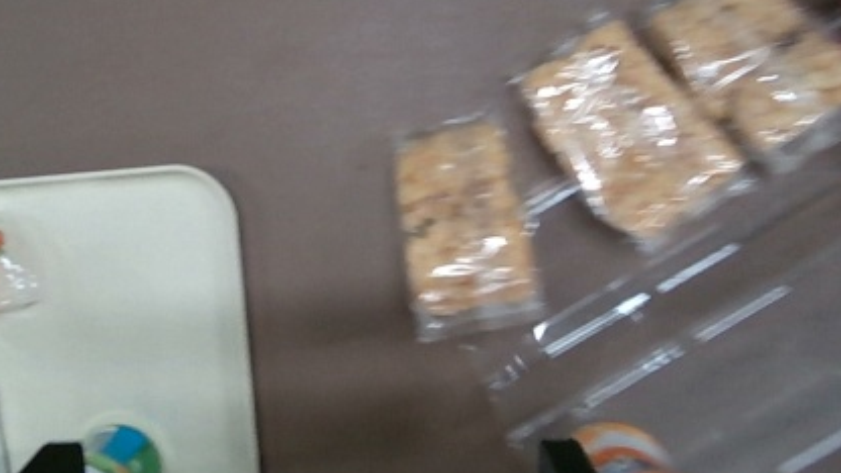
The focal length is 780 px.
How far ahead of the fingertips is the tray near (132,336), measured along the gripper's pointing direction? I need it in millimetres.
286
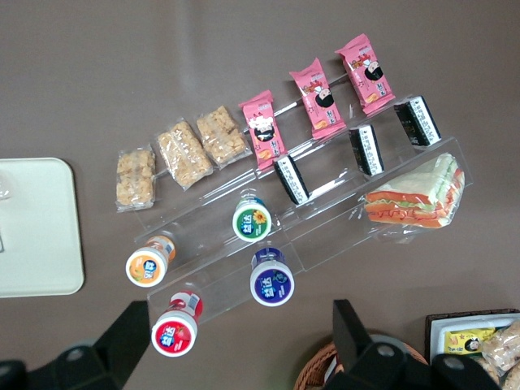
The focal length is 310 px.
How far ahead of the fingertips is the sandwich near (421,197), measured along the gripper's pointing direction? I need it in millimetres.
222
